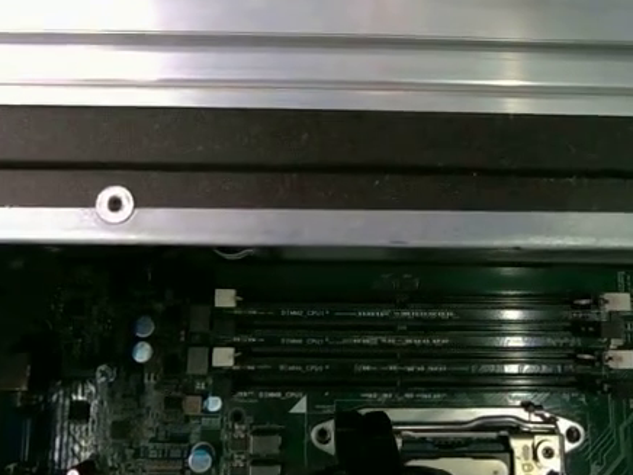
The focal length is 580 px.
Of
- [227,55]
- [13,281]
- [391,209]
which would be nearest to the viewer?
[391,209]

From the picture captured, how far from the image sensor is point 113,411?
21.6 cm

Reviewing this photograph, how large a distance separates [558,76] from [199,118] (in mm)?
229

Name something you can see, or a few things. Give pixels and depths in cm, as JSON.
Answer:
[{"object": "socket", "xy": [462, 440], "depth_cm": 21.3}]

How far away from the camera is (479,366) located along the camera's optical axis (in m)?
0.219

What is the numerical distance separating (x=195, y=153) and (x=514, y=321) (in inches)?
6.99

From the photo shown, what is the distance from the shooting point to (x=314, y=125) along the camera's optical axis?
0.251 feet

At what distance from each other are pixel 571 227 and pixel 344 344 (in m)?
0.150

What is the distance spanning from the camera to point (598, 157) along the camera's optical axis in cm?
7.7

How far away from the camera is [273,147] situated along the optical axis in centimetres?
7.6

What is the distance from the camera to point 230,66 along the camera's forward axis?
0.257 metres

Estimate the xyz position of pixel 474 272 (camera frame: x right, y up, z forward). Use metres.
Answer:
(0.061, -0.013, 0.224)

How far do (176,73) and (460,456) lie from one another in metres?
0.197

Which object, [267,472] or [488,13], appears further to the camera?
[488,13]

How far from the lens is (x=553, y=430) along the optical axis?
215mm

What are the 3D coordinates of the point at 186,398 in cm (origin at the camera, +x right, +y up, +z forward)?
(-4.8, -5.9, 21.5)

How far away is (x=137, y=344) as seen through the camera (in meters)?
0.211

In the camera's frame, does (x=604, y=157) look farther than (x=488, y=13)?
No
